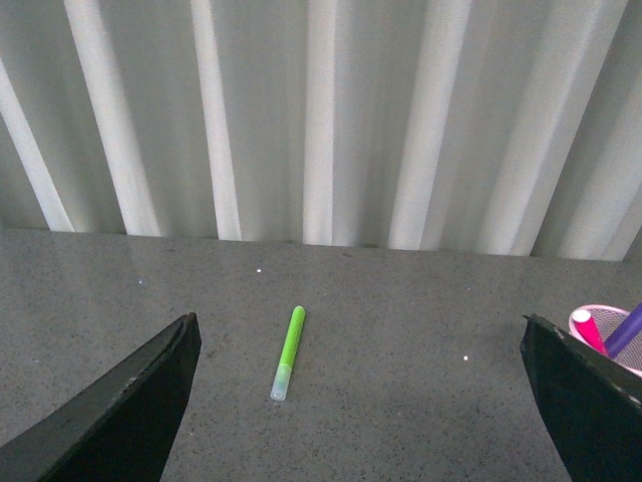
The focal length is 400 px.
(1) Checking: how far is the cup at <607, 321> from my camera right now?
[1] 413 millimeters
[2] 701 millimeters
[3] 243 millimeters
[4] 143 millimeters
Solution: [1] 413 millimeters
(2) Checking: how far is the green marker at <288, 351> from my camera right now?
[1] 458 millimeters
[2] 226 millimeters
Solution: [1] 458 millimeters
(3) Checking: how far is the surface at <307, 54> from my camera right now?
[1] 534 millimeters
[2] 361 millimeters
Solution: [1] 534 millimeters
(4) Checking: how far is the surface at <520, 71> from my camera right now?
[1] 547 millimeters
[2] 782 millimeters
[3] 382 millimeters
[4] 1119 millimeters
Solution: [1] 547 millimeters
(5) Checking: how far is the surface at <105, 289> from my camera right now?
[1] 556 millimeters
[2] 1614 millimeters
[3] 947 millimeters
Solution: [1] 556 millimeters
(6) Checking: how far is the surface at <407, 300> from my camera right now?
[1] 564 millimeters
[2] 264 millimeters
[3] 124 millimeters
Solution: [1] 564 millimeters
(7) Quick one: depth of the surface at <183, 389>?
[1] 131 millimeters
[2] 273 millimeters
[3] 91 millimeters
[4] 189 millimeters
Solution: [3] 91 millimeters
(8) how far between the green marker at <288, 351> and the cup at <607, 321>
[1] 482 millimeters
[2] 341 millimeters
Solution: [2] 341 millimeters
